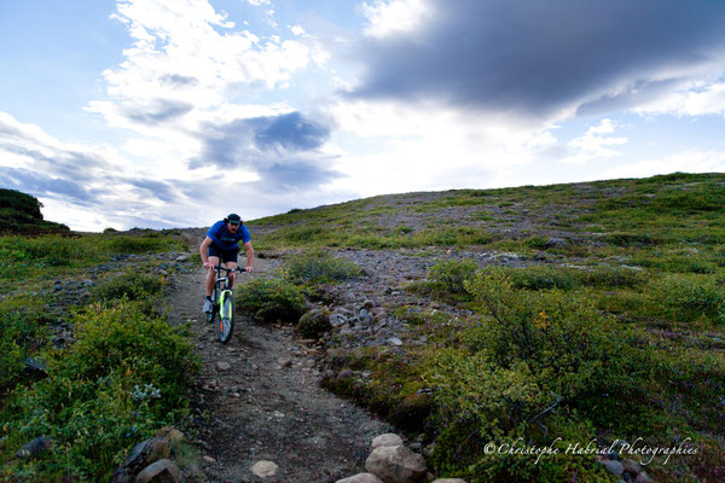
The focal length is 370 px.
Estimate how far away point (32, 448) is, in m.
3.667
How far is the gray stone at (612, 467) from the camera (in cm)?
364.2
